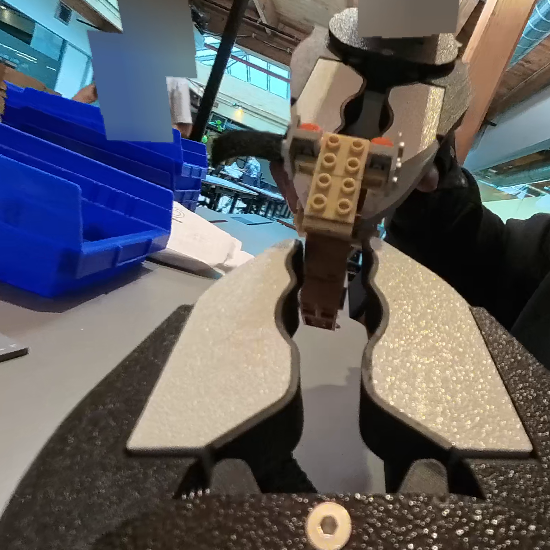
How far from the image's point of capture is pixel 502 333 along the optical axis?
0.257 ft

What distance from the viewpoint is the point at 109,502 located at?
6.0 cm

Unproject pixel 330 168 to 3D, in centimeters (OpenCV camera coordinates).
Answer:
(1.8, -3.4, 11.8)

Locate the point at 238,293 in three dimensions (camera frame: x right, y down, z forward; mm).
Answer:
(-9, 5, 101)

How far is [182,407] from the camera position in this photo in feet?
0.238

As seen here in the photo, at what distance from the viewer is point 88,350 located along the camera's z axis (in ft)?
0.976

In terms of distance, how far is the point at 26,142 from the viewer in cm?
52.3

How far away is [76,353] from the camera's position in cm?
29.1

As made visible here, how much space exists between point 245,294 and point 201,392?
0.031 metres

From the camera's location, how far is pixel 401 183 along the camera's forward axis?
15.2 centimetres

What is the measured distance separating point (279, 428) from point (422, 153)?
0.437 ft

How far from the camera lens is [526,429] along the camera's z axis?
0.059m

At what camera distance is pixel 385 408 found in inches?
2.62

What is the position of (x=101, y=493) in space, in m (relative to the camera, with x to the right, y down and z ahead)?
(-0.025, 0.033, 0.061)
